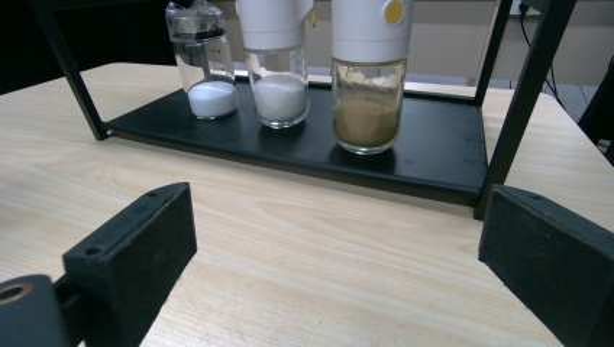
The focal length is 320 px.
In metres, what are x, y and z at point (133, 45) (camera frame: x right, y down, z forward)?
(-0.807, -0.600, 1.462)

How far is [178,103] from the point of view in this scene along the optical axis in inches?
16.12

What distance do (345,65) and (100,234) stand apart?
210 mm

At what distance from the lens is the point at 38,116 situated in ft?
1.374

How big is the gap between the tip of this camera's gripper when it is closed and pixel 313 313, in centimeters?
8.6

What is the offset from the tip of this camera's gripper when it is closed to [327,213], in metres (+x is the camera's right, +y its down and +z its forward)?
(0.007, 0.023, 0.121)

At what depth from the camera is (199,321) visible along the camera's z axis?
165 millimetres

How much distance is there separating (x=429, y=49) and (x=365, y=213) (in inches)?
59.19

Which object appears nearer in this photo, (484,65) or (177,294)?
(177,294)

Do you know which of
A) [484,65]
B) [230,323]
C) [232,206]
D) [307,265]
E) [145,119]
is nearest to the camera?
[230,323]

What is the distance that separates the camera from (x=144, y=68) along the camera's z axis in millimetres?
609

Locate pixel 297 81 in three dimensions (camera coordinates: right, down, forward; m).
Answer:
(-0.009, -0.090, 0.307)

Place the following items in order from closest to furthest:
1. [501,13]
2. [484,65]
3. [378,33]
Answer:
[378,33], [501,13], [484,65]

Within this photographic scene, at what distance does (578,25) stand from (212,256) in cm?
167.5

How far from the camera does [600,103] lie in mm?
1053

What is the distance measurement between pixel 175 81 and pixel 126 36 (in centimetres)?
119.1

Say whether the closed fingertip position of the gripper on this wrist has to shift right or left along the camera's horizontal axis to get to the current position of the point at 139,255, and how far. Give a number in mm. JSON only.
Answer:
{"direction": "left", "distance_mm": 44}

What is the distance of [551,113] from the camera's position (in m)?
0.375

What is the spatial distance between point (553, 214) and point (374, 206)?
166mm

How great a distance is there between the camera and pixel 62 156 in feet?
1.056

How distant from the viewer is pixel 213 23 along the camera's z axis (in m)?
0.316

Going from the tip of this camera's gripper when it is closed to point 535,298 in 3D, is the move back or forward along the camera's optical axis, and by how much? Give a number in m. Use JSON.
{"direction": "back", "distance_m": 0.036}

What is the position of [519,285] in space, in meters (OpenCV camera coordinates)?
(0.056, 0.029, 0.082)

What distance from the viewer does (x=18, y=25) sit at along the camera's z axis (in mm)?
996

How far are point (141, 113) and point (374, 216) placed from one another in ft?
1.024

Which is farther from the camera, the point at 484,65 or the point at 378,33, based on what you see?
the point at 484,65

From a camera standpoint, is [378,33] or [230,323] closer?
[230,323]
